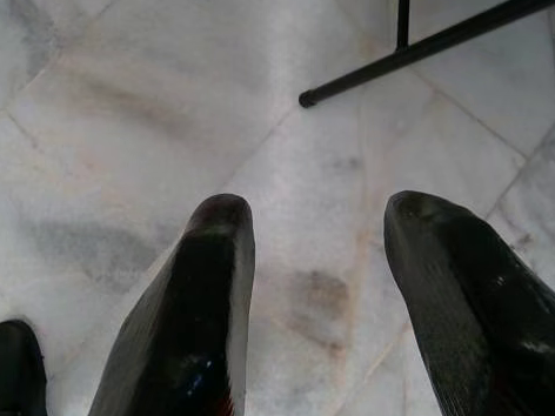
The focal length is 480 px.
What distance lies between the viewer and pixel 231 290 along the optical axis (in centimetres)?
6.4

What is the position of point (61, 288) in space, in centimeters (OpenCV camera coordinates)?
(-29.6, 11.0, 64.9)

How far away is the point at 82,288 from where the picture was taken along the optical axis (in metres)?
0.650

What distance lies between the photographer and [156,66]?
0.695m

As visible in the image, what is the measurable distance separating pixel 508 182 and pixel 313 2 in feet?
1.309

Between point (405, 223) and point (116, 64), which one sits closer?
point (405, 223)

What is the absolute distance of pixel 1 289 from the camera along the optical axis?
647mm

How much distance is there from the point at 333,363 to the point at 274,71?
0.425 metres

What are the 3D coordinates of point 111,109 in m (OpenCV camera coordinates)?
(-0.246, -0.145, 0.685)

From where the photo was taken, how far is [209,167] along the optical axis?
678mm

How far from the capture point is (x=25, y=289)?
2.125ft

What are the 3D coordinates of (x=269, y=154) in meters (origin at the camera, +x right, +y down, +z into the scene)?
(-0.012, -0.078, 0.683)

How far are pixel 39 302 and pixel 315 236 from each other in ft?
1.275

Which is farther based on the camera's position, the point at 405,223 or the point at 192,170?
the point at 192,170

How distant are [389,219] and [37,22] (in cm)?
77.2

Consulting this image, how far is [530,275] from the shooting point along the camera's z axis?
67 millimetres

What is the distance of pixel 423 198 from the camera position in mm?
92

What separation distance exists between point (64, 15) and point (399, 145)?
54.5 centimetres

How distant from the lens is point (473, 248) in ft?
0.231

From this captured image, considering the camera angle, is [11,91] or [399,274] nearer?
[399,274]

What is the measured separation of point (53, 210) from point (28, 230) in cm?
4.3
